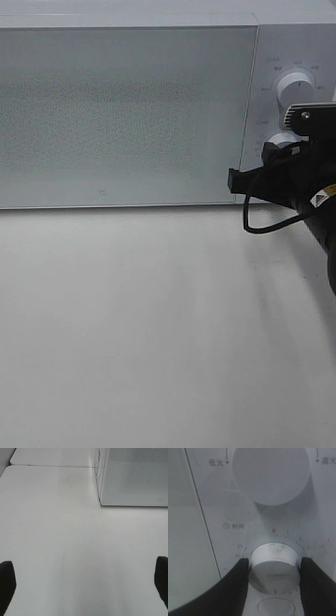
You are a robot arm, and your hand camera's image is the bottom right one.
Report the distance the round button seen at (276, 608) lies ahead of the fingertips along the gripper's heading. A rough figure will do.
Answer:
0.03 metres
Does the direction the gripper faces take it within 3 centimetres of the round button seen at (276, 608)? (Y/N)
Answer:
N
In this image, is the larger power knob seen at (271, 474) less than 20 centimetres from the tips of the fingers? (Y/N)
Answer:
Y
